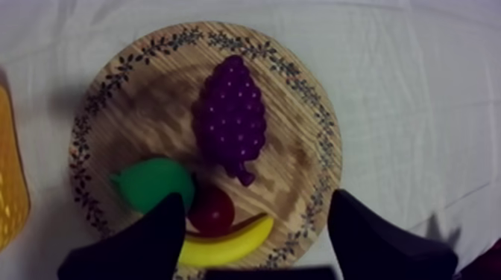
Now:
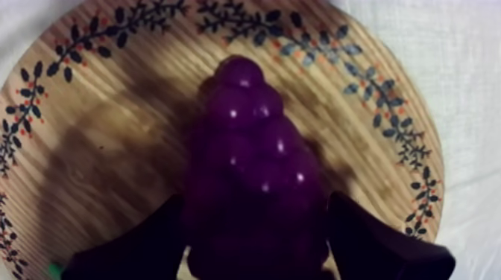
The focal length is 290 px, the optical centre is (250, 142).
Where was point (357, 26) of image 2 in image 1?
[274, 41]
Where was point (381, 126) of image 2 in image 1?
[290, 84]
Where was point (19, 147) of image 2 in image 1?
[110, 97]
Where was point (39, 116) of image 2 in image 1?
[127, 80]
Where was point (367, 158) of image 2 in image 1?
[286, 100]
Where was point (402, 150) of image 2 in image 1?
[303, 95]
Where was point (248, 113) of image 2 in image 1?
[231, 70]
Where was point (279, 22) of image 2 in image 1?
[240, 41]
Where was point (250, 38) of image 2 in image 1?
[229, 48]
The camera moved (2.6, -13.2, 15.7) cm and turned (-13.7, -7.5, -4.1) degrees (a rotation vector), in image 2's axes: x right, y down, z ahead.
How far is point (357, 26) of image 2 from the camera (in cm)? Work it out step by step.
Match in image 1: (274, 41)
Lens distortion: too large to triangulate
Depth by eye ~ 12.9 cm
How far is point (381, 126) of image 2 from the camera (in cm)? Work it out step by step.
Match in image 1: (290, 84)
Lens distortion: too large to triangulate
Depth by eye ~ 14.8 cm
